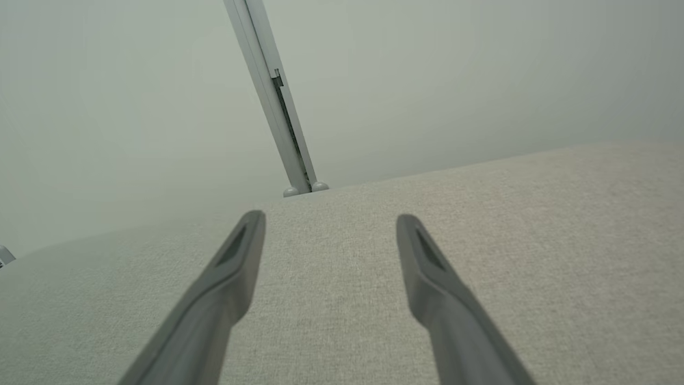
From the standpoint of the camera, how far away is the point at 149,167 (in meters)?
0.765

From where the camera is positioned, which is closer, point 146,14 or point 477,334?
point 477,334

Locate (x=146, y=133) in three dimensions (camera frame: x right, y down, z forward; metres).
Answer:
(-0.435, -0.133, 0.723)

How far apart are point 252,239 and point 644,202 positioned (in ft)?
1.150

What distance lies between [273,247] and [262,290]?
0.064m

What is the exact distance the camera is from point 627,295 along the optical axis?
0.706 feet

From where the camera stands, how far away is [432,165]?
0.716 metres

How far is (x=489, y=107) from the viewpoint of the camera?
64.6cm

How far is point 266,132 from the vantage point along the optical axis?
706 millimetres

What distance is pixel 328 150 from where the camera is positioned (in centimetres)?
72.0

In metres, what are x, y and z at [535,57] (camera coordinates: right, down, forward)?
(0.341, -0.238, 0.596)

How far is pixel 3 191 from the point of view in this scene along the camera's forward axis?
32.75 inches

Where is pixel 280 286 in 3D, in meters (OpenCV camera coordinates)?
(-0.056, 0.083, 0.292)

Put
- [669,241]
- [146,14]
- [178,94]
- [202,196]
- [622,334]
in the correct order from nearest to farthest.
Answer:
[622,334] < [669,241] < [146,14] < [178,94] < [202,196]

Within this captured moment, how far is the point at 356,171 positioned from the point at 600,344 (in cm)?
57.8

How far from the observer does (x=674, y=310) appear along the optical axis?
199mm

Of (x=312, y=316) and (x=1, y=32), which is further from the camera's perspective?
(x=1, y=32)

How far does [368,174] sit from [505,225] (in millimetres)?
455

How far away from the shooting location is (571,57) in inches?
23.23

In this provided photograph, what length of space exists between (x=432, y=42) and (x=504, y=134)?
0.232 meters

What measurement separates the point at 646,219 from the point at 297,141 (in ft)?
1.904

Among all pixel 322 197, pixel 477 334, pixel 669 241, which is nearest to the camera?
pixel 477 334
